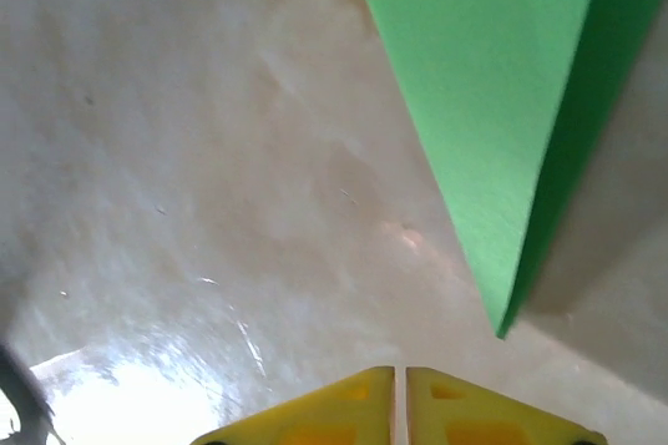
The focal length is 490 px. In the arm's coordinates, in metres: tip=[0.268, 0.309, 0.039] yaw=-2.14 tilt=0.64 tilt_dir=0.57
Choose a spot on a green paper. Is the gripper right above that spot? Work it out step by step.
Green paper: at (514, 8)
Where the gripper would land: (470, 333)
Offset right in the image: about 0.009 m
Offset up in the image: about 0.073 m
Image right, in the arm's axes = (cos(yaw), sin(yaw)) = (cos(-2.14), sin(-2.14)) = (-0.539, -0.842)
Image up, in the arm's axes = (-sin(yaw), cos(yaw)) = (0.842, -0.539)
Move = offset right * image right + offset up * image up = 0.009 * (-0.539, -0.842) + 0.073 * (0.842, -0.539) = (0.057, -0.047) m
Goal = tip + move = (0.268, 0.309) + (0.057, -0.047) = (0.325, 0.262) m
Distance to move = sqrt(0.057^2 + (-0.047)^2) = 0.074 m
Lined up (within 0.02 m)? 0.074 >= 0.02, so no
